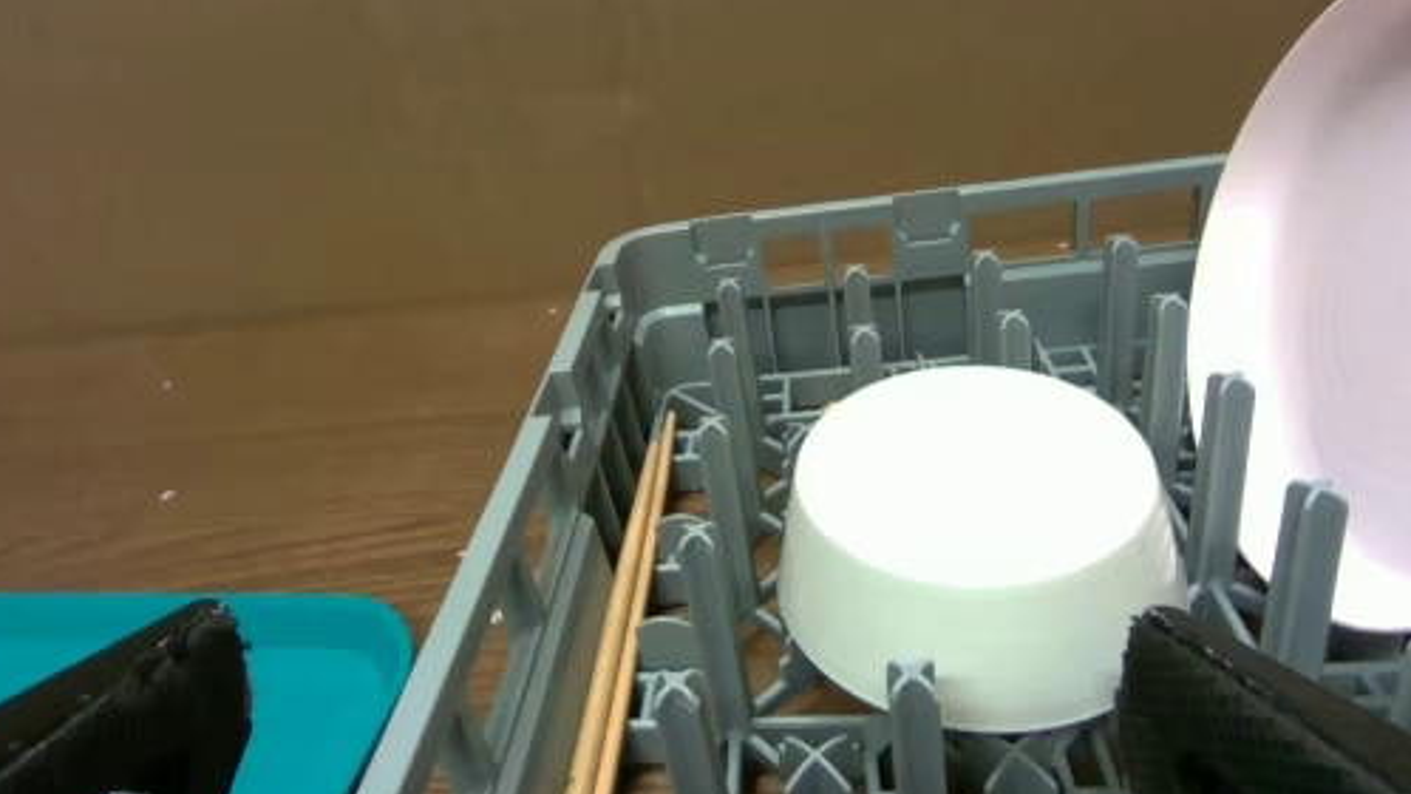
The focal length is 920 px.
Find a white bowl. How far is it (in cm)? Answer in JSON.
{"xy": [981, 551], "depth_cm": 22.6}
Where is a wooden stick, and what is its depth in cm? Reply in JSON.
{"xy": [647, 560], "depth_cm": 35.5}
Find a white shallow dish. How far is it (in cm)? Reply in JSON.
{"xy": [1398, 250], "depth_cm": 26.1}
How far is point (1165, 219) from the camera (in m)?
0.425
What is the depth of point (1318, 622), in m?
0.236
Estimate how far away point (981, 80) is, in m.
0.560
